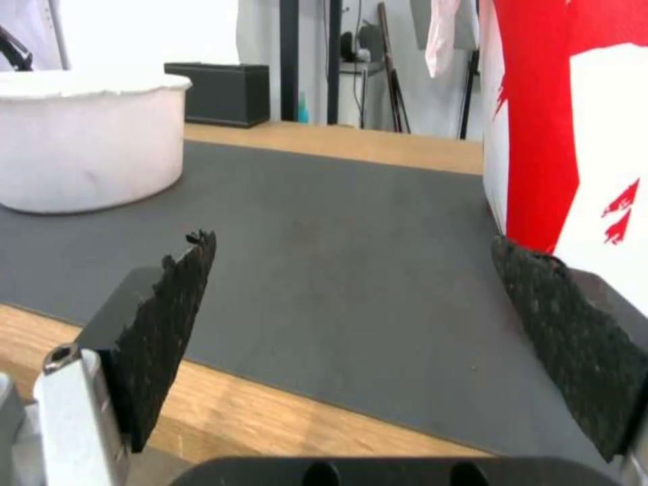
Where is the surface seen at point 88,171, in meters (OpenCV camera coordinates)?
(-0.250, -0.061, 0.345)

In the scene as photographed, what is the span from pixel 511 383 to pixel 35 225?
18.37 inches

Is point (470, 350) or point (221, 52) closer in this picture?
point (470, 350)

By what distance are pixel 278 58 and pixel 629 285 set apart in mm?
990

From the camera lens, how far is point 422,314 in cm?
26.5

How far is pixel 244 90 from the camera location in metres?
0.698

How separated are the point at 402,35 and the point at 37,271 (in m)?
2.947

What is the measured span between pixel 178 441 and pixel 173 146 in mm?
316

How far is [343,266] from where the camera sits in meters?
0.314

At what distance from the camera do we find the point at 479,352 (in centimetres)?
23.3

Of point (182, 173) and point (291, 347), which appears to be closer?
point (291, 347)

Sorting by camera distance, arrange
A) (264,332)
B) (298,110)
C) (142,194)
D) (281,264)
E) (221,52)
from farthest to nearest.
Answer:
1. (298,110)
2. (221,52)
3. (142,194)
4. (281,264)
5. (264,332)

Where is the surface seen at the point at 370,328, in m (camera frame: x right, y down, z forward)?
(0.035, 0.046, 0.250)

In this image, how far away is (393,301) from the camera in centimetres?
27.6

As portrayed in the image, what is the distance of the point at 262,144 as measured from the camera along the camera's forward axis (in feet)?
2.084

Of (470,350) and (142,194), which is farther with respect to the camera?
(142,194)

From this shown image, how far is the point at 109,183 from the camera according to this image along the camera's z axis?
366 millimetres

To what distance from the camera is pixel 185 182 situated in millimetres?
465

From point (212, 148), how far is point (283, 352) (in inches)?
17.50

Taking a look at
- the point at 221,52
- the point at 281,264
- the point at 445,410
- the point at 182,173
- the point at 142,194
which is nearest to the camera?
the point at 445,410

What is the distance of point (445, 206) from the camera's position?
433mm

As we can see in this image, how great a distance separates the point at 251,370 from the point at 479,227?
29.9 cm

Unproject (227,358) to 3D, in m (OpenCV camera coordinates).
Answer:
(-0.066, 0.056, 0.223)
